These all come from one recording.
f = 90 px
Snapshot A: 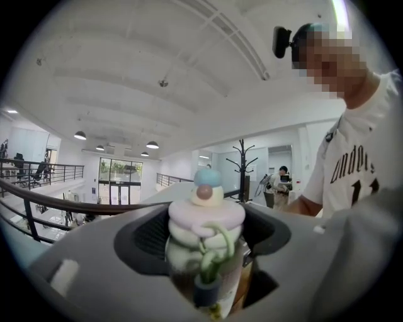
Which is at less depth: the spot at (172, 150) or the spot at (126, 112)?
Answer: The spot at (126, 112)
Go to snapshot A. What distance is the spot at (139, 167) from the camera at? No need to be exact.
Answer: 6.4 meters
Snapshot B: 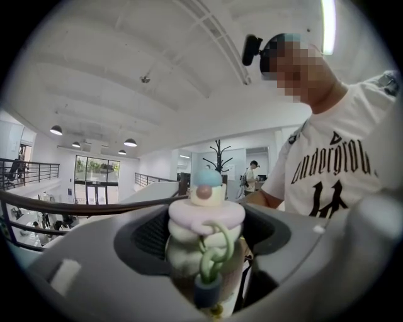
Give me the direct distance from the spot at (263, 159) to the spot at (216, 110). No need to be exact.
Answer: 4.1 meters
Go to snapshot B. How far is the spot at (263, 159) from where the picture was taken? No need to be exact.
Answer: 4.9 meters
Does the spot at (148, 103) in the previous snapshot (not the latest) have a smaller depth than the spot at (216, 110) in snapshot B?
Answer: No
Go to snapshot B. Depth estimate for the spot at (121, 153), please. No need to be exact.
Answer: 4.8 meters
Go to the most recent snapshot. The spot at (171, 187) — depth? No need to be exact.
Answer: 2.7 meters
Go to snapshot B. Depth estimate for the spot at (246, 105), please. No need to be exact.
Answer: 1.9 meters
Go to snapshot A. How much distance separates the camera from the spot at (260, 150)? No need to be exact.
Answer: 3.5 meters
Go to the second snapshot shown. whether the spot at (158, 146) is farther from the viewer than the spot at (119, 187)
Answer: No
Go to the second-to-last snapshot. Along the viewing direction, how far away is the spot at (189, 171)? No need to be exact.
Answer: 4.0 meters
